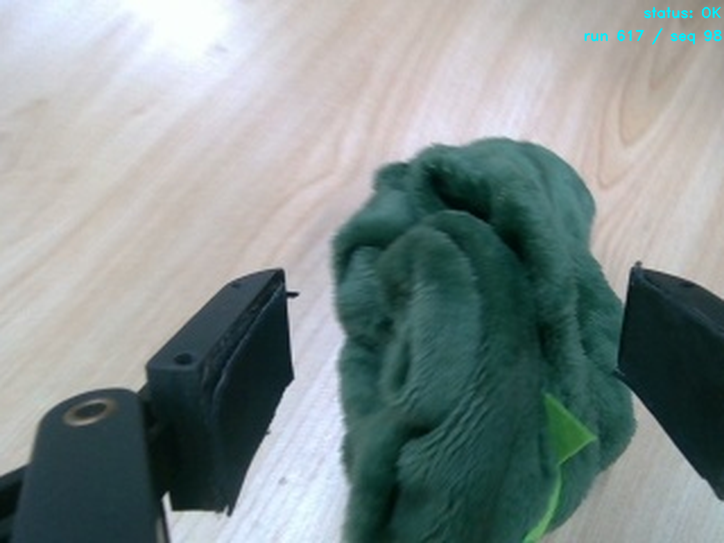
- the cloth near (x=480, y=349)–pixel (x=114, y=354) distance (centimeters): 16.8
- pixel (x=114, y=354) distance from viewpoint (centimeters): 21.6
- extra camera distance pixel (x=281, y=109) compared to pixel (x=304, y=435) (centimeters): 5.9
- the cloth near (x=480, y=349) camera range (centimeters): 11.1
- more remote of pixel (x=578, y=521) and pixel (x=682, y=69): pixel (x=682, y=69)
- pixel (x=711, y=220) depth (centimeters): 20.5
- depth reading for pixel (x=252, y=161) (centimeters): 24.3
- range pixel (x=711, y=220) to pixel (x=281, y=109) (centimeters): 21.0
